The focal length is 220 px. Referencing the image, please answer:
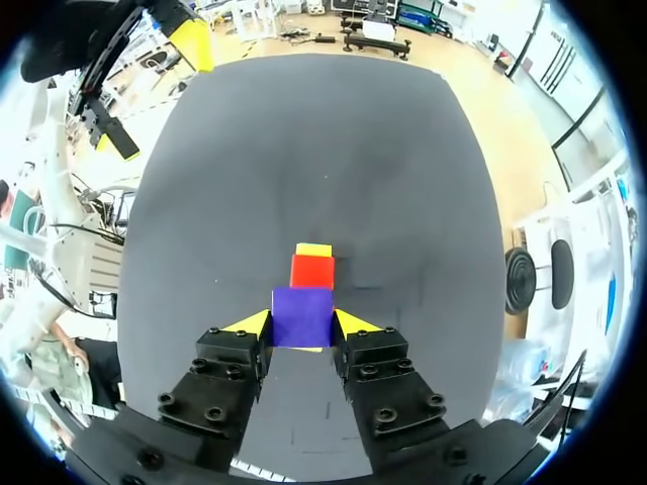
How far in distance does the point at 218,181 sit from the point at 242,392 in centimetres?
31.2

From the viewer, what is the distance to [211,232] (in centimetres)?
28.2

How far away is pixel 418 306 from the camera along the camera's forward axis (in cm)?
24.3

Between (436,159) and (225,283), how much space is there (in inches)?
14.73

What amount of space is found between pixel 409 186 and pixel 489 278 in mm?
197

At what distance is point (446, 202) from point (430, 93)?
0.275 m

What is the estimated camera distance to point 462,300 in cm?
23.8

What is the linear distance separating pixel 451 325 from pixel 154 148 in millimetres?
625

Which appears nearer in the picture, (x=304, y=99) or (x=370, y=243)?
(x=370, y=243)

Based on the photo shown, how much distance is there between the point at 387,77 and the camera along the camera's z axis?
351 mm

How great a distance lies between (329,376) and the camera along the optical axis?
0.227m

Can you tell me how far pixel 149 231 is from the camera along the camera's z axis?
290mm

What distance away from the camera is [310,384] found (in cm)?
22.4

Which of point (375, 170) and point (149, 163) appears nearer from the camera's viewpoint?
point (375, 170)

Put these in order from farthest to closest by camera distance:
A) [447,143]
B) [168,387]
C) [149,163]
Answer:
[149,163] > [447,143] > [168,387]

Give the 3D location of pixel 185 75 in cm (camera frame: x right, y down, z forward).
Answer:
(-139.4, -179.7, 156.4)

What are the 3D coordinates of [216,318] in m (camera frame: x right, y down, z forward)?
(-0.125, 0.111, 0.251)

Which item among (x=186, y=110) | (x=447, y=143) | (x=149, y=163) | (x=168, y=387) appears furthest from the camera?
(x=186, y=110)

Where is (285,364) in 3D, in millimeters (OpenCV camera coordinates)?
(-31, 162, 233)

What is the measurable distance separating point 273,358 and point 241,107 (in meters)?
0.425

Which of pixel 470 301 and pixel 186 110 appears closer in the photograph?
pixel 470 301

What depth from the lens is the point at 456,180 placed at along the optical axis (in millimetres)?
283

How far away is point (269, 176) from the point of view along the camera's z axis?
0.984ft
